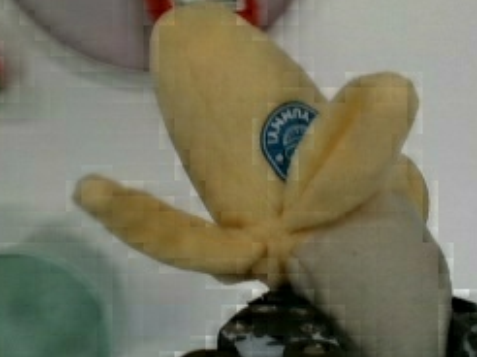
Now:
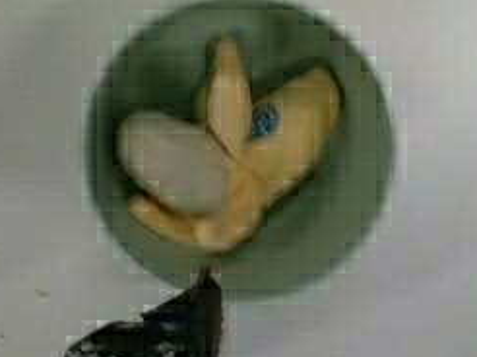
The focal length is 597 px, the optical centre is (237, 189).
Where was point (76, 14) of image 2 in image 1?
out of view
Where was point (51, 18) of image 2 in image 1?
out of view
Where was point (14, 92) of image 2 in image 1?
out of view
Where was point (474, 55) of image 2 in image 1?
out of view
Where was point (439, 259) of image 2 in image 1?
out of view
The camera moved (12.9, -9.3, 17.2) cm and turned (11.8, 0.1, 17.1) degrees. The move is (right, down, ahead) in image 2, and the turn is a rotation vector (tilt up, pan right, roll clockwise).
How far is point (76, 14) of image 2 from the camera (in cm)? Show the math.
Same point in image 1: out of view, so can't triangulate
Estimated depth ~ 31.4 cm
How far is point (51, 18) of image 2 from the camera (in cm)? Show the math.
Same point in image 1: out of view, so can't triangulate
Estimated depth ~ 31.2 cm
